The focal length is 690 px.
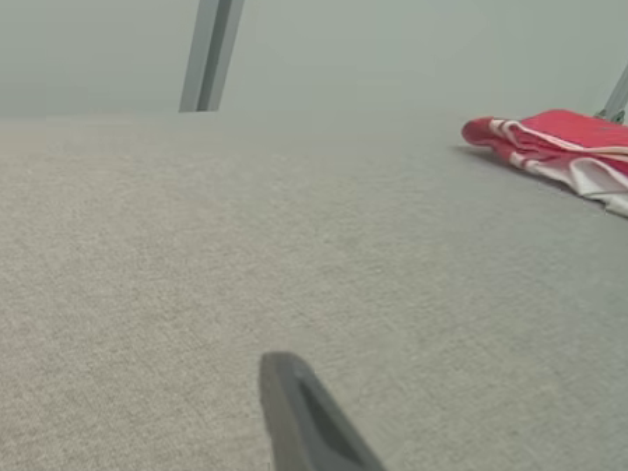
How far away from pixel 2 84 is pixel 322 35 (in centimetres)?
43.3

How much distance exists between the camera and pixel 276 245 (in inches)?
11.99

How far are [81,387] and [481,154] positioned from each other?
40.8cm

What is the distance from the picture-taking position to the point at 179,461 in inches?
7.15

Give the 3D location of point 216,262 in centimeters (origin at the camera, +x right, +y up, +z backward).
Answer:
(-3.8, -1.1, -27.8)

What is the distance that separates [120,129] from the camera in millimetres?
391

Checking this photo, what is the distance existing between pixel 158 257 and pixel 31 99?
0.517 metres

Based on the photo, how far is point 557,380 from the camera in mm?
281

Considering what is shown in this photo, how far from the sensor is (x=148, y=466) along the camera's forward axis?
17.7 cm

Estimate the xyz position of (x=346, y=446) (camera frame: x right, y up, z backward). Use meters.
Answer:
(0.004, -0.026, -0.087)

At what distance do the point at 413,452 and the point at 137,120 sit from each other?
271 millimetres

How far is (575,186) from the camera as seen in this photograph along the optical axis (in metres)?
0.508

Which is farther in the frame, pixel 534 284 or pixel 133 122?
pixel 133 122

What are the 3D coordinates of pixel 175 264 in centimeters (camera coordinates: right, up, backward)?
(-5.3, -1.1, -26.7)

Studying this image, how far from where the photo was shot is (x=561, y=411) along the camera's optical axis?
26.6 cm

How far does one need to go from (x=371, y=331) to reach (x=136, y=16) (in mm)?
591

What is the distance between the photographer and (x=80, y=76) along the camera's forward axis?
0.732 m

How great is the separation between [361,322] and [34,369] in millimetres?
125

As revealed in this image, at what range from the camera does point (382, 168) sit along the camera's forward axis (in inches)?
17.66
